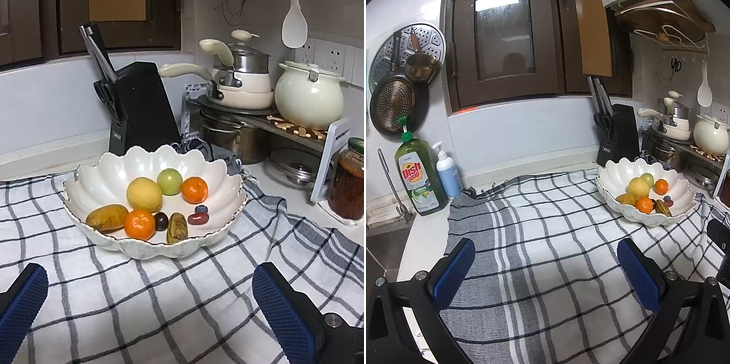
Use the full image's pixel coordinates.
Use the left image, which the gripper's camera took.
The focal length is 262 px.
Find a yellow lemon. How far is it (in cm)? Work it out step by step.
Pixel: (144, 193)
Endpoints: (126, 191), (162, 197)
Apparent span = sqrt((162 - 126)^2 + (197 - 191)^2) = 36 px
Real span: about 5.9 cm
Distance = focal length * real span / apparent span = 262 * 5.9 / 36 = 42.9 cm
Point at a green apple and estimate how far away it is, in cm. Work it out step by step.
Pixel: (169, 180)
Endpoints: (163, 170), (177, 194)
Apparent span = sqrt((177 - 163)^2 + (194 - 170)^2) = 28 px
Real span: about 5.0 cm
Distance = focal length * real span / apparent span = 262 * 5.0 / 28 = 46.8 cm
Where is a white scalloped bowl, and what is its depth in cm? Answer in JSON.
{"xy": [104, 173], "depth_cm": 49.4}
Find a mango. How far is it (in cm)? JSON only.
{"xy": [107, 216], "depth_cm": 36.8}
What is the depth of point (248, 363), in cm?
21.8
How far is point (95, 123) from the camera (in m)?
0.644
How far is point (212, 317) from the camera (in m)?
0.275
